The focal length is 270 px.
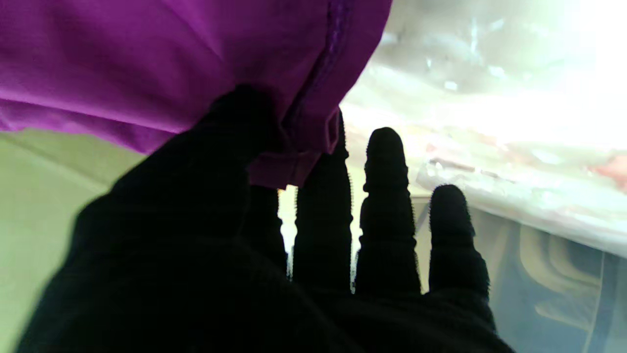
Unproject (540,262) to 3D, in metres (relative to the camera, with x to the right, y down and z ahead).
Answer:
(0.399, 0.159, 0.470)

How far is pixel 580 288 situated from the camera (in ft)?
1.42

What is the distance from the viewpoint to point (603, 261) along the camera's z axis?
434mm

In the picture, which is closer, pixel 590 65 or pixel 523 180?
pixel 590 65

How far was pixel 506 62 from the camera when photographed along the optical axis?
0.368 feet

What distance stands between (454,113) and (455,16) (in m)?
0.09

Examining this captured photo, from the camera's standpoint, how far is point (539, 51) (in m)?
0.10

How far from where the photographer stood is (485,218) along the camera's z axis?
20.76 inches

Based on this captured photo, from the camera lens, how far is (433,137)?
23.1 cm

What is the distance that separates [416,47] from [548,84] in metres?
0.06

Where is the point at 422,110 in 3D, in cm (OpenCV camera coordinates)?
(7.5, -4.4, 18.9)

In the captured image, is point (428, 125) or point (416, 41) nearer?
point (416, 41)

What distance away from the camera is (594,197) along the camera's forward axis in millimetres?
229

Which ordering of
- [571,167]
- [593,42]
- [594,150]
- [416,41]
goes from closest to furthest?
[593,42] → [416,41] → [594,150] → [571,167]

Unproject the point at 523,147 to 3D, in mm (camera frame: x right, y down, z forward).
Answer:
(146, -17, 187)

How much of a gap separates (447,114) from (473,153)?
7.4 cm

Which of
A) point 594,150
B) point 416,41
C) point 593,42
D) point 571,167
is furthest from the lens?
point 571,167

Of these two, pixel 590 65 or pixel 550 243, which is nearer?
pixel 590 65

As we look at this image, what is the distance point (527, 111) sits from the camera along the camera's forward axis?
0.464 ft

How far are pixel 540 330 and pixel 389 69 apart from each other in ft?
1.77

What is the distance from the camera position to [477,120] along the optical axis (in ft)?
0.57

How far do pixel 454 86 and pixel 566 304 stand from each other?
1.688 ft

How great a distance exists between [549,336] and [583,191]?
0.35 m
